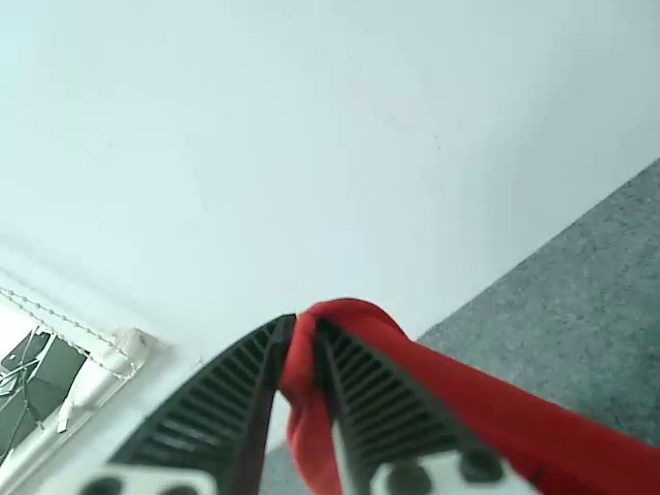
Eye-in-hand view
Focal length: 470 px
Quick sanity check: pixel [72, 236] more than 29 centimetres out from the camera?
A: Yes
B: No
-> A
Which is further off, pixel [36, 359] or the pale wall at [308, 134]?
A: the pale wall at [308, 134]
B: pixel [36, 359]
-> B
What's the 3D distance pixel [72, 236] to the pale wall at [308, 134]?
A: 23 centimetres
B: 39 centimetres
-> A
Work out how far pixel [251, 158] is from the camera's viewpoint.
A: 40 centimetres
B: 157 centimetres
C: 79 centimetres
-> A
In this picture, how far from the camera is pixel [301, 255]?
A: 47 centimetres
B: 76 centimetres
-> A
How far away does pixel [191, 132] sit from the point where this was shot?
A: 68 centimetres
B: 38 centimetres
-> B
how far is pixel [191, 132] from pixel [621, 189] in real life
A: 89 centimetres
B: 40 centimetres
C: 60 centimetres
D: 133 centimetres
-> B
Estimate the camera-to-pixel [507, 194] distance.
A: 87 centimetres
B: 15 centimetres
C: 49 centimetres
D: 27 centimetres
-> C
